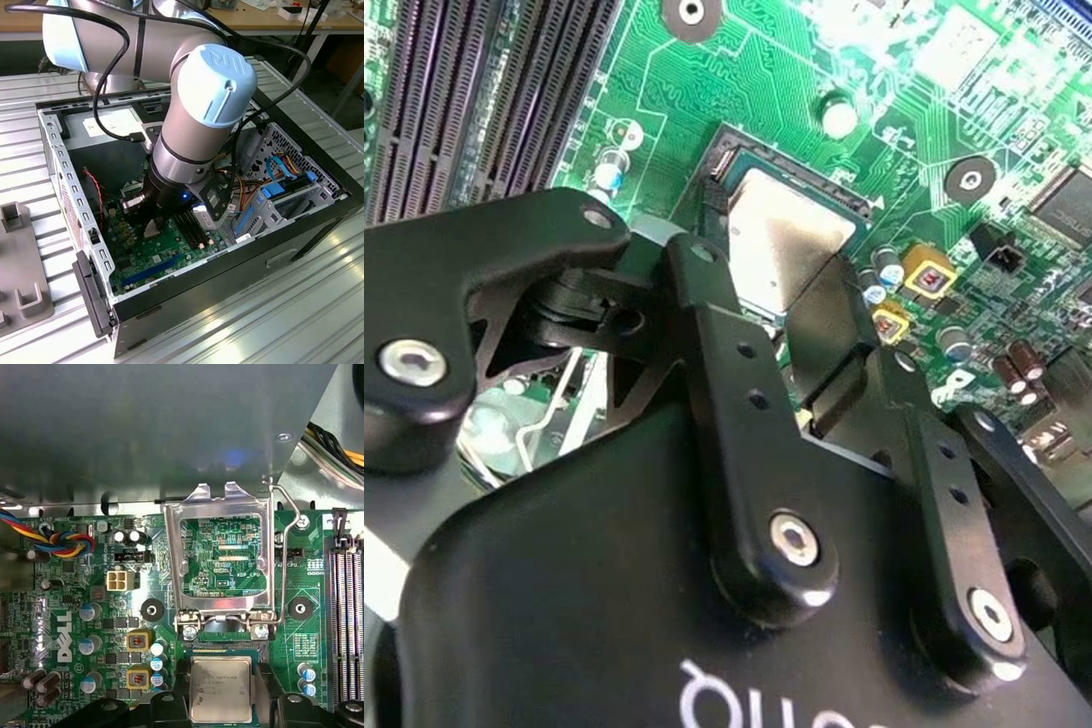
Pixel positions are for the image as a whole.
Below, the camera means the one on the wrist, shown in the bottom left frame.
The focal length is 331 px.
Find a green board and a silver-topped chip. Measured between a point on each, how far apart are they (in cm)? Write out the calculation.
Green board: pixel (72, 638), depth: about 17.1 cm
Silver-topped chip: pixel (219, 686), depth: about 15.9 cm
Offset in the image plane: about 7.9 cm
Depth offset = 17.1 - 15.9 = 1.2 cm
Straight-line distance = sqrt(offset in the image plane^2 + depth offset^2) = sqrt(7.9^2 + 1.2^2) = 8.0 cm
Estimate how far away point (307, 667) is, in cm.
16.4
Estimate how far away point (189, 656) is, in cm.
16.4
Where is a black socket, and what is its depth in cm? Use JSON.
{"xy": [226, 649], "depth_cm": 16.5}
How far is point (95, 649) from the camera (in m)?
0.168
